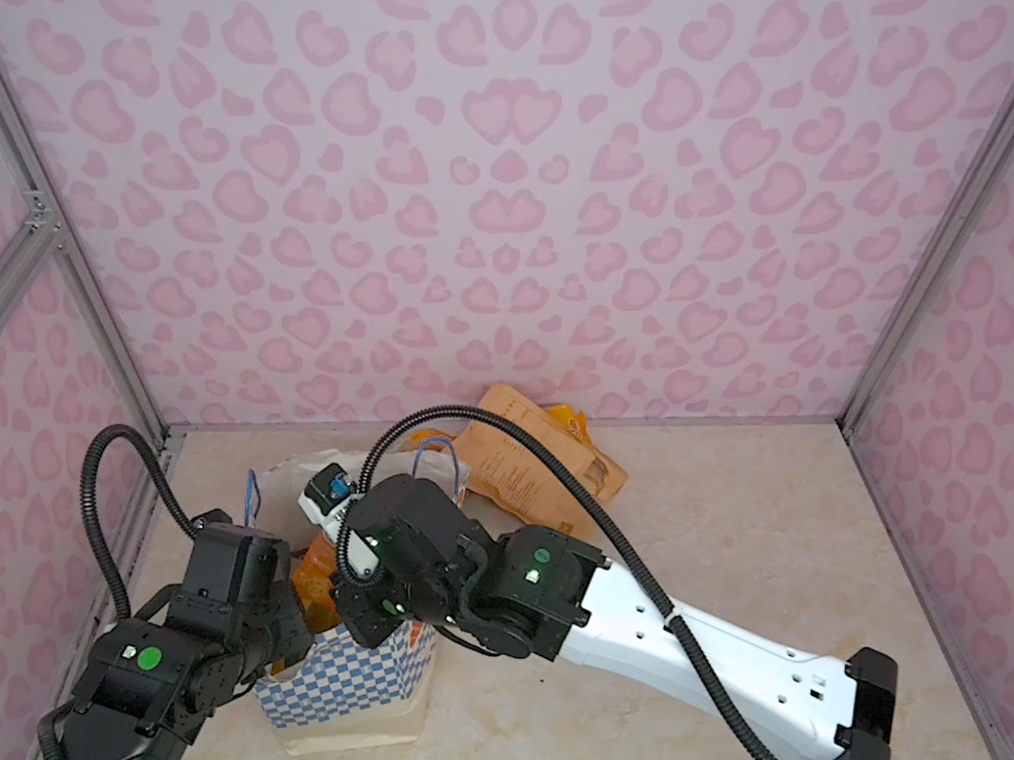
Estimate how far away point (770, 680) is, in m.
0.458
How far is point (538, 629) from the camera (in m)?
0.484
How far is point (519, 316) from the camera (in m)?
1.102
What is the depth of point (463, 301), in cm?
108.8
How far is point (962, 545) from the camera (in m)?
1.019
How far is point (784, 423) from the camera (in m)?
1.247
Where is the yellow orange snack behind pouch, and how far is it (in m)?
(563, 411), 1.178 m
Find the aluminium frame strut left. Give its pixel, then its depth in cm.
(29, 249), 87.7 cm
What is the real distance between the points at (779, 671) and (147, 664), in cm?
40.5
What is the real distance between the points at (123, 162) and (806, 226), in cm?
90.4
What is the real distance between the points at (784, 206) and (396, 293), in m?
0.546
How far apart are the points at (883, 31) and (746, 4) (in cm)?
16.6
